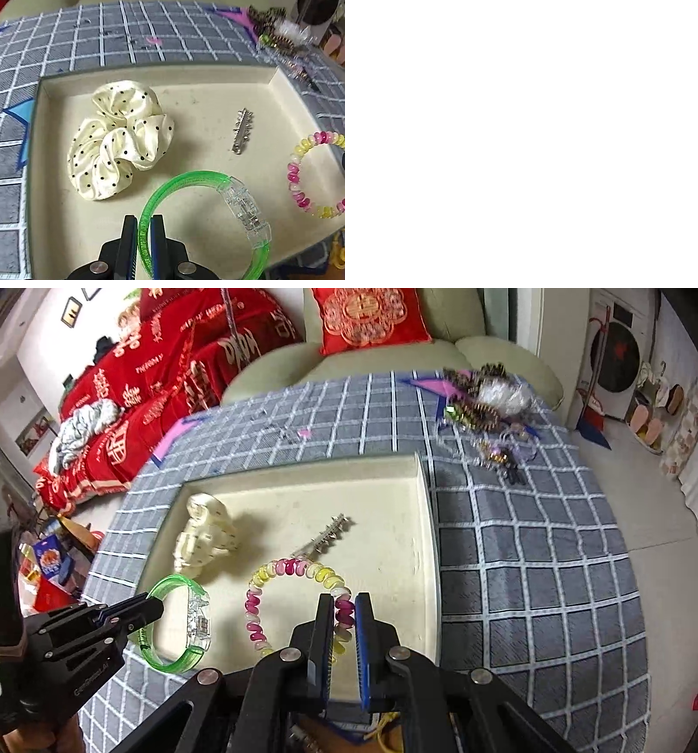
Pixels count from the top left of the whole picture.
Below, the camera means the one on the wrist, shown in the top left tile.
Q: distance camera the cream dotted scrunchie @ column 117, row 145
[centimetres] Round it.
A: The depth is 15 cm.
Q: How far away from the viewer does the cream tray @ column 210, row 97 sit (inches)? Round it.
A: 10 in.
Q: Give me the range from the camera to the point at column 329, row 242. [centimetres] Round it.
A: It's roughly 19 cm from the lens.
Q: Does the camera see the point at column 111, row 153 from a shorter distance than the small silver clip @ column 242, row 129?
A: yes
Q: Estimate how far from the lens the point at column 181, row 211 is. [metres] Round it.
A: Estimated at 0.18 m.
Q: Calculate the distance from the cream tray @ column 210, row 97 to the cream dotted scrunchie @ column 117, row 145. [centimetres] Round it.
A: About 15 cm, straight-line.
